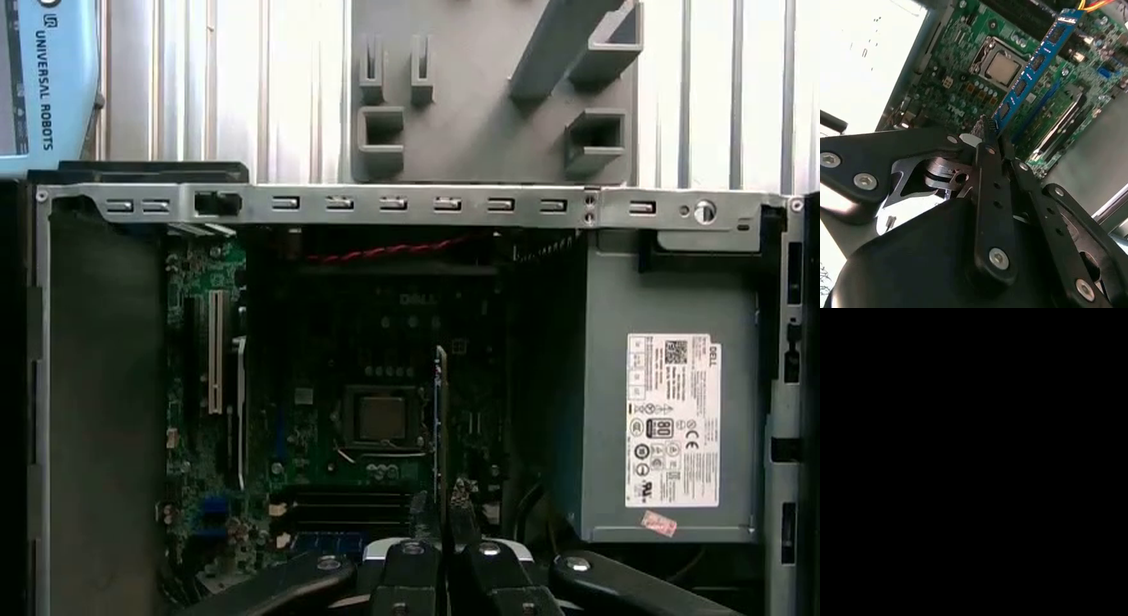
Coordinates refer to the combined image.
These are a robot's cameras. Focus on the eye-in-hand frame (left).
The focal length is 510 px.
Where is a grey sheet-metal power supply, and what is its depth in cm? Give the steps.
Pixel: (667, 386)
Edge pixels: (641, 257), (641, 541)
Size in pixels = 541 − 257 = 284 px
True size ≈ 12.7 cm
Distance = focal length × true size ÷ size in pixels = 510 × 12.7 ÷ 284 = 22.8 cm
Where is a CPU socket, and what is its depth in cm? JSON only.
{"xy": [381, 419], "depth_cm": 36.1}
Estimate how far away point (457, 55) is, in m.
0.371
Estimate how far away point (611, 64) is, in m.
0.352
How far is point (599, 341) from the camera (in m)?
0.225
